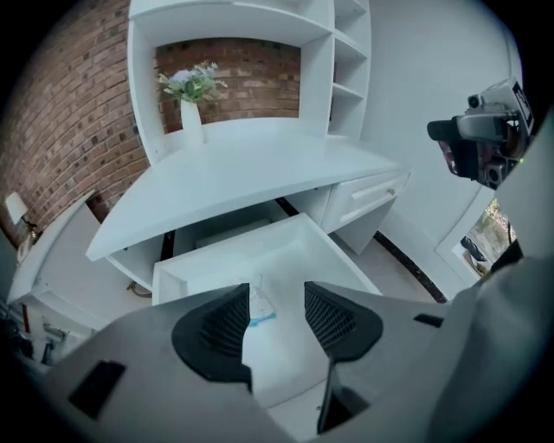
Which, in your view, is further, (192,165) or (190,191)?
(192,165)

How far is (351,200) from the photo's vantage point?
0.906 ft

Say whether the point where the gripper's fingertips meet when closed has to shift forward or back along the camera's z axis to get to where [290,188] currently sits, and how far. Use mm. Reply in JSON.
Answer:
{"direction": "forward", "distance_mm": 64}

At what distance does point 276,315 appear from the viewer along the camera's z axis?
21.2cm

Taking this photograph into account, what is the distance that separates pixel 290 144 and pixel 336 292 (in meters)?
0.417

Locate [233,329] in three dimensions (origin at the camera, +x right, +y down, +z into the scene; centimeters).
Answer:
(-3.0, 7.3, 7.0)

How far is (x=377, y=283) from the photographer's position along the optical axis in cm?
80.2

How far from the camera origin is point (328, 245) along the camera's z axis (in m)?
0.240

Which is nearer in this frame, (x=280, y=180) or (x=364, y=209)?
(x=280, y=180)

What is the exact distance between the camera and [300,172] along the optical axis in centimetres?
20.4

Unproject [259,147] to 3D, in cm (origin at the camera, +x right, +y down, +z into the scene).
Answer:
(-5.6, -20.7, 34.2)

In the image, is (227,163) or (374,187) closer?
(227,163)

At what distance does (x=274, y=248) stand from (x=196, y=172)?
0.243 metres

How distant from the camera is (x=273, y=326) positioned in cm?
19.8

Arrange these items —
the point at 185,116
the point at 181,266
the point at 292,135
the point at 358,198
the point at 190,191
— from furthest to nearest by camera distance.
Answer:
the point at 292,135, the point at 185,116, the point at 358,198, the point at 181,266, the point at 190,191

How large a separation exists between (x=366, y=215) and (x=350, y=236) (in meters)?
0.255

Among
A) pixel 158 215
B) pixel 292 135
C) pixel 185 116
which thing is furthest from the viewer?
pixel 292 135

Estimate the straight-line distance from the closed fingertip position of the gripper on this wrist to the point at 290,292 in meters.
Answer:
0.168

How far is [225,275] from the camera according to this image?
27.4 centimetres

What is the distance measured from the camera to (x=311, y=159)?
0.259 meters

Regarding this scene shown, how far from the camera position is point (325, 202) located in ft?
0.854

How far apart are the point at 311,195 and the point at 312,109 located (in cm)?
56.3

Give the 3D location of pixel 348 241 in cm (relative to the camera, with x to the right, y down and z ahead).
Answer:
(57.7, 18.1, 100.7)

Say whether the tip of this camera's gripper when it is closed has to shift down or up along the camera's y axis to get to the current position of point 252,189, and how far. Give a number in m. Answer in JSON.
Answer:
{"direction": "up", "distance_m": 0.094}

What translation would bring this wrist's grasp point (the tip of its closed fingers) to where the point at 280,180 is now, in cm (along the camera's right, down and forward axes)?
(-0.6, -11.0, 7.1)

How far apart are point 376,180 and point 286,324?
15.40 inches

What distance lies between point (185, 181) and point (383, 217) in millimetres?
931
